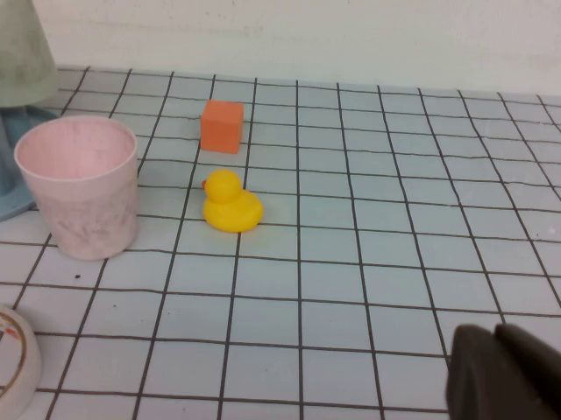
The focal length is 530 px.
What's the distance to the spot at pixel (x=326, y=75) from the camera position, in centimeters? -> 57.9 centimeters
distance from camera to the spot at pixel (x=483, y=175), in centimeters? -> 47.7 centimeters
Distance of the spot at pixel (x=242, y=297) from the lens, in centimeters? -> 35.4 centimeters
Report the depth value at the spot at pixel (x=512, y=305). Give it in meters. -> 0.367 meters
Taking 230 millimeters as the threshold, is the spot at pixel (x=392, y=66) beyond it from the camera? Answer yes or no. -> yes
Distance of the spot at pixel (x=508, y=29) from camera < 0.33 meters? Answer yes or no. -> no
